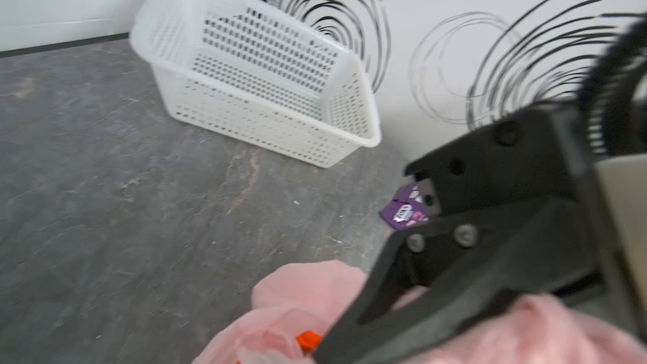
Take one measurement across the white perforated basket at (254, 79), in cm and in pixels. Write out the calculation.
Real size ≈ 35.3 cm
Edges: (132, 28), (376, 109)
Size in pixels = √((376 - 132)² + (109 - 28)²) = 257 px
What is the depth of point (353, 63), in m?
0.528
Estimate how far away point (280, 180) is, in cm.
42.7
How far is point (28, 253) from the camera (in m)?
0.248
